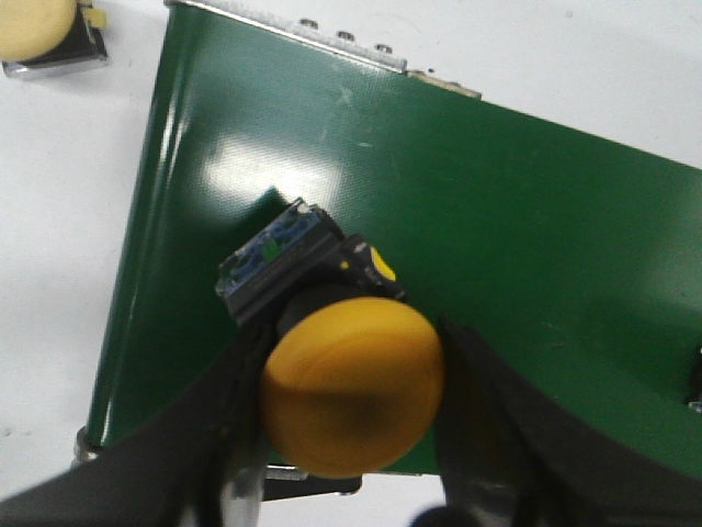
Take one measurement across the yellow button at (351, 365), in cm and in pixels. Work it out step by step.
Physical span ≈ 3.4 cm
Edge pixels: (351, 300), (351, 475)
Span in the image = 475 - 300 = 175 px
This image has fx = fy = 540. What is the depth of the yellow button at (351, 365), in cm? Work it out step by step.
Depth = focal length × physical span / span in the image = 540 × 3.4 / 175 = 10.5 cm
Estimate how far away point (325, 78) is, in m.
0.18
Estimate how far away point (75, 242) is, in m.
0.23
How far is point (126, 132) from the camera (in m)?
0.23
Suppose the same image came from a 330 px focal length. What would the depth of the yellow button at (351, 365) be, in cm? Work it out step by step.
Depth = focal length × physical span / span in the image = 330 × 3.4 / 175 = 6.4 cm
